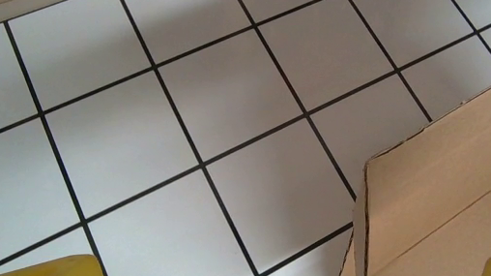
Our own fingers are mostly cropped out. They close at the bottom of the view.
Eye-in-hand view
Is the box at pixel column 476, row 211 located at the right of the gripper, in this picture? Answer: Yes
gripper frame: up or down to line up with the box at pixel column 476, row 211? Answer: Down
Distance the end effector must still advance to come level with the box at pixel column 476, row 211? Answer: Roughly 0.195m
